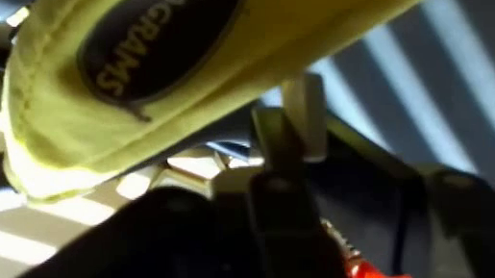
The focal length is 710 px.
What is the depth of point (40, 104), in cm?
15.2
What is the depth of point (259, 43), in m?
0.153
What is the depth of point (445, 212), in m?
0.116
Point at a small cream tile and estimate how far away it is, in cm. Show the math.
Location: (307, 110)
Edges: (299, 74), (312, 161)
Size in the image = sqrt((312 - 299)^2 + (161 - 74)^2) = 88 px
True size: about 2.0 cm
Distance = focal length * true size / size in the image = 710 * 2.0 / 88 = 16.1 cm
